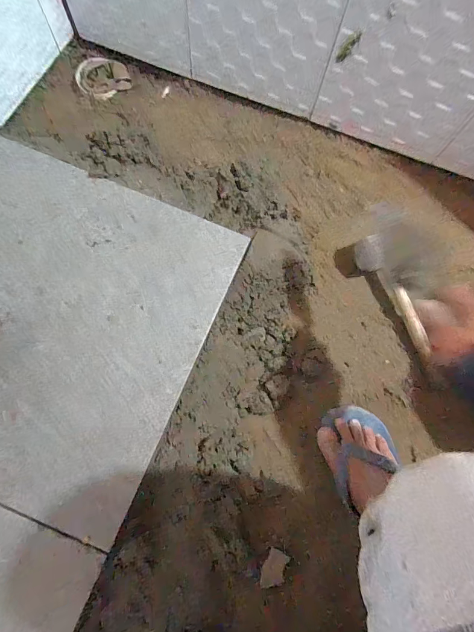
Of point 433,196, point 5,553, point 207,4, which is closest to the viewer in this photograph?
point 5,553

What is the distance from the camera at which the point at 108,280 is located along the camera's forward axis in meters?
0.541

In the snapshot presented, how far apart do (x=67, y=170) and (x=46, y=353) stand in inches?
12.71

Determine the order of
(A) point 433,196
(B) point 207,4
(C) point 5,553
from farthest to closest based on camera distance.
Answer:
1. (A) point 433,196
2. (B) point 207,4
3. (C) point 5,553

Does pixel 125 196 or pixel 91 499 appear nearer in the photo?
pixel 91 499

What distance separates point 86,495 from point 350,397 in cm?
42.2

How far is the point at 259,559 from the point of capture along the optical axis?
1.635 feet

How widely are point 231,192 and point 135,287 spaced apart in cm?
24.2

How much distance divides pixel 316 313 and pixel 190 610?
1.560 ft

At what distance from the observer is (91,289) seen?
0.534 meters

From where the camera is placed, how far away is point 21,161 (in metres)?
0.600

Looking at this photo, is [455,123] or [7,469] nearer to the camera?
[7,469]

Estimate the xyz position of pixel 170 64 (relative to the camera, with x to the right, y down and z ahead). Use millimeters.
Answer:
(-136, -512, 691)

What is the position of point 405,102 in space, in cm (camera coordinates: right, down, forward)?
(28.4, -36.0, 57.3)

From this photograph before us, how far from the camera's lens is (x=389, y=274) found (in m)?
0.625

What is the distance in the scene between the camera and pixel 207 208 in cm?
60.9

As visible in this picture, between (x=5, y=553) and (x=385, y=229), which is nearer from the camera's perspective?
(x=5, y=553)

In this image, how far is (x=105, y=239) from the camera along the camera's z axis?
22.09 inches

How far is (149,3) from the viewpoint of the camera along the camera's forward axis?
595mm

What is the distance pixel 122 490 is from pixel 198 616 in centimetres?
20.2

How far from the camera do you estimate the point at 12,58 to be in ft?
2.022

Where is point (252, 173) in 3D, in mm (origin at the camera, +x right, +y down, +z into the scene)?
(28, -261, 625)

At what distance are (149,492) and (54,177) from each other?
0.537 metres
